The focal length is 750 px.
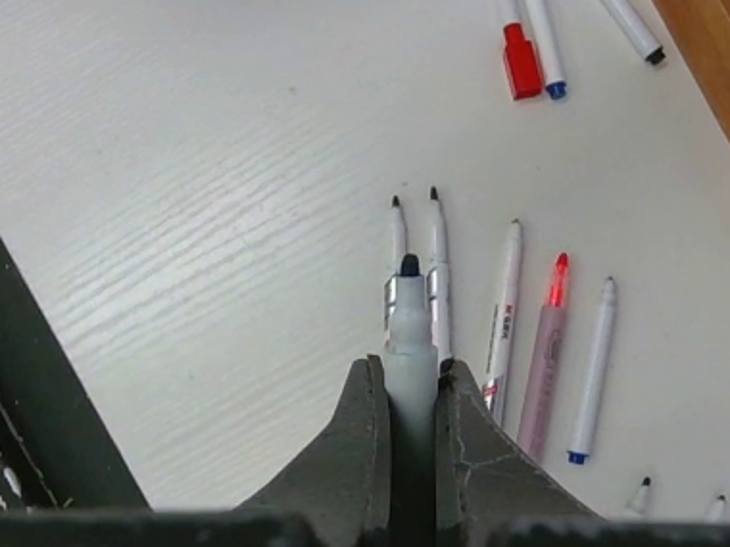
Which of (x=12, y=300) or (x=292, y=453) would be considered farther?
(x=12, y=300)

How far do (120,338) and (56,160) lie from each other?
3.54 inches

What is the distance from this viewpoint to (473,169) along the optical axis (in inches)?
13.58

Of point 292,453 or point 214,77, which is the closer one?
point 292,453

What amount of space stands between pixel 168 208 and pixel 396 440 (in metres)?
0.276

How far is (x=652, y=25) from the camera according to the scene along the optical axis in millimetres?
349

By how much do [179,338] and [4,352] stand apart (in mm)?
82

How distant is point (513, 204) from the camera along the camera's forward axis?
341 millimetres

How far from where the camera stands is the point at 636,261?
0.333 m

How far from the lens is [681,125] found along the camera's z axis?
0.341 meters

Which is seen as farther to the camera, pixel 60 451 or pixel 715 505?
pixel 60 451

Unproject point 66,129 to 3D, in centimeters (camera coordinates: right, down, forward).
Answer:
(-13.9, -6.7, 36.4)

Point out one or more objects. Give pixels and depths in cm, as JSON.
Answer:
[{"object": "slim pen", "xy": [412, 317], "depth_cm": 11.5}, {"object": "red cap", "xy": [523, 62], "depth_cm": 34.2}]

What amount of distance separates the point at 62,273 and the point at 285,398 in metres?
0.118

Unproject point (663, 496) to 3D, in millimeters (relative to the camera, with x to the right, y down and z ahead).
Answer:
(131, 98, 316)

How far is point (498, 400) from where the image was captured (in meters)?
0.322

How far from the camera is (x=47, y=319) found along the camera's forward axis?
1.166 ft

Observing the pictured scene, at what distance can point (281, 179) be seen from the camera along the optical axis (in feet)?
1.153
